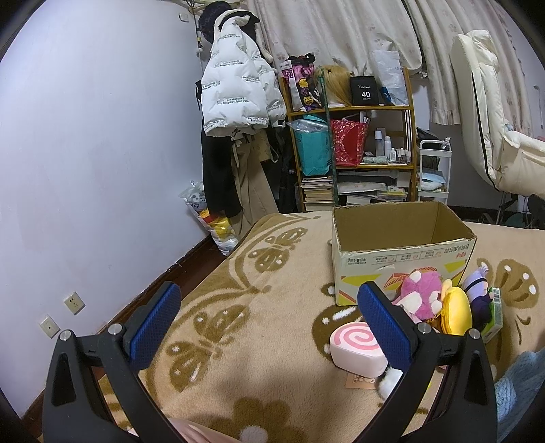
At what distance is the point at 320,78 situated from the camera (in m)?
0.910

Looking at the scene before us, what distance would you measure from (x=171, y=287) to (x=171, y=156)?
3.909ft

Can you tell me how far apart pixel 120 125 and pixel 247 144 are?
2.308 ft

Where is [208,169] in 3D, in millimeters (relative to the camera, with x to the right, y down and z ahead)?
(-325, -281, 1061)

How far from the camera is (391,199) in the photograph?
3.470 feet

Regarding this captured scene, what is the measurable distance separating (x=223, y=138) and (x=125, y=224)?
67.7 centimetres

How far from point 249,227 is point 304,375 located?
3.580ft

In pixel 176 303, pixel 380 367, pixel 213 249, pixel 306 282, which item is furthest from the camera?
pixel 213 249

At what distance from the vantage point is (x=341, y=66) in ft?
2.926

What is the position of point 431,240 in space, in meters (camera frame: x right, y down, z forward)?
(0.361, 0.041, 0.368)

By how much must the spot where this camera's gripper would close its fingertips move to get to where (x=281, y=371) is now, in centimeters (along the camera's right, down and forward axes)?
(1.6, 16.8, 10.3)

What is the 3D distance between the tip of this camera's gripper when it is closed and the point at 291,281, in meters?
0.274

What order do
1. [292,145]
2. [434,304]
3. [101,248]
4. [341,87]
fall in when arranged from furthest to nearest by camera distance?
1. [292,145]
2. [341,87]
3. [101,248]
4. [434,304]

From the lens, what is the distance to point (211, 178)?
42.06 inches

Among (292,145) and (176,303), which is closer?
(176,303)

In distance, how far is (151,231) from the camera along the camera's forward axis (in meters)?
1.024

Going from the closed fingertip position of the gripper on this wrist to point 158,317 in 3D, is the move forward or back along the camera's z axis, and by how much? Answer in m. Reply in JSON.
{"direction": "back", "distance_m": 0.054}

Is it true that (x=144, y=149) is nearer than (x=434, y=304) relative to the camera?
No

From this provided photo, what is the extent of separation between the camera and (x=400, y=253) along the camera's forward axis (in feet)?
0.796

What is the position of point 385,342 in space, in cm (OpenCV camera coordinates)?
(5.0, 5.2, 7.0)

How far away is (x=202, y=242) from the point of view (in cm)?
136.4

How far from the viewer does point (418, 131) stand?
82.8 cm

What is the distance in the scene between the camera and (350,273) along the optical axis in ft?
0.900

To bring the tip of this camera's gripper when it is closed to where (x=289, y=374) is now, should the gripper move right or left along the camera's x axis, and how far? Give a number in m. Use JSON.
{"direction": "right", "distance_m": 0.027}

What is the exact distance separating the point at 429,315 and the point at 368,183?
103.1cm

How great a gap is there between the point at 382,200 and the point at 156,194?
1269 millimetres
